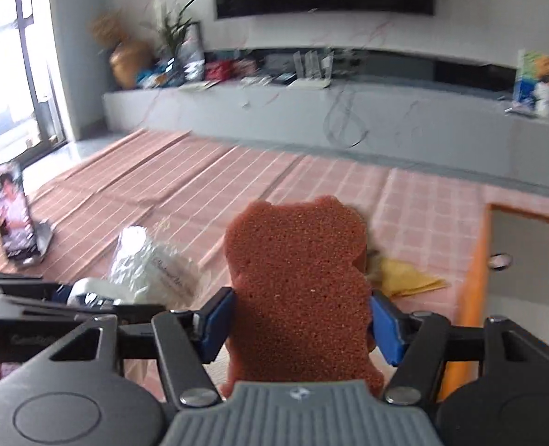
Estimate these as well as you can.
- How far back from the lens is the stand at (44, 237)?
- 50.7 centimeters
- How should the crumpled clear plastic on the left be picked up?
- Pinch a fold of it gently, since it looks thin and flimsy.
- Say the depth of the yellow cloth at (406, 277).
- 37.1 centimeters
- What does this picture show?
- A gripper holds an object above a table scattered with other items, with a long counter in the blurry background.
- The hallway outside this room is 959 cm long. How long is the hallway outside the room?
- The hallway is 959 cm long.
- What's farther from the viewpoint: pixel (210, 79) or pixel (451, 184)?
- pixel (210, 79)
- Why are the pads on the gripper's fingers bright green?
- They're blue, not green.
